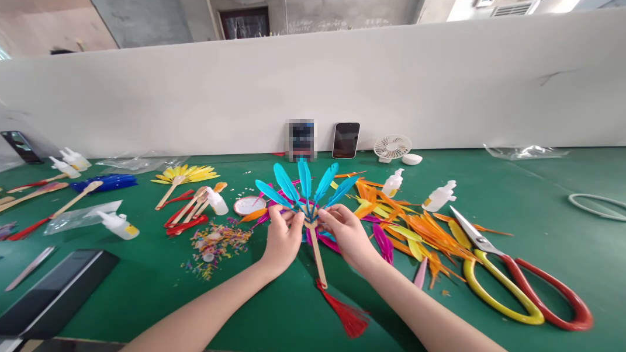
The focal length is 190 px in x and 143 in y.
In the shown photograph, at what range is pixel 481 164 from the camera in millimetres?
677

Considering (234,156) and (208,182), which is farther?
(234,156)

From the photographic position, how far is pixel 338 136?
1.31 m

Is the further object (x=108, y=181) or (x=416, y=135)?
(x=416, y=135)

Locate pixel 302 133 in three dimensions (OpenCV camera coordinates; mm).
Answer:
(-37, -177, 593)

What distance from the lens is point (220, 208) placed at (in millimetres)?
379

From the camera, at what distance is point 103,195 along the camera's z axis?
43.5 cm

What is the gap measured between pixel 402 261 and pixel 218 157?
0.64m

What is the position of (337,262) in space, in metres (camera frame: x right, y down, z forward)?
(0.039, 0.193, 0.329)

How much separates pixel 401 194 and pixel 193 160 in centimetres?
66.3

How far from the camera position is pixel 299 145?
1.993ft

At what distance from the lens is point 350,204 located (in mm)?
456

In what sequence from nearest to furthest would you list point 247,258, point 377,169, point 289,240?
1. point 289,240
2. point 247,258
3. point 377,169

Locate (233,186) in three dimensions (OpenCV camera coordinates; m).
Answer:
(-0.225, 0.038, 0.502)

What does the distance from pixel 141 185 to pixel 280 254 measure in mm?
533

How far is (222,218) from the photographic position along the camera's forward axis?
0.39 m

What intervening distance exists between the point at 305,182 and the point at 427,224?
26.2cm

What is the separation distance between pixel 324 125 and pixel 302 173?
0.40 m

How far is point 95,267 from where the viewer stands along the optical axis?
264 mm

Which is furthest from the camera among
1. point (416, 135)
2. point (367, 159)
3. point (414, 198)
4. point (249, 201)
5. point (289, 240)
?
point (416, 135)

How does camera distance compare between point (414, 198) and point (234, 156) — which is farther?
point (234, 156)

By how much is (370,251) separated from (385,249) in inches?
4.16

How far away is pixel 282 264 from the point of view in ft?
0.85
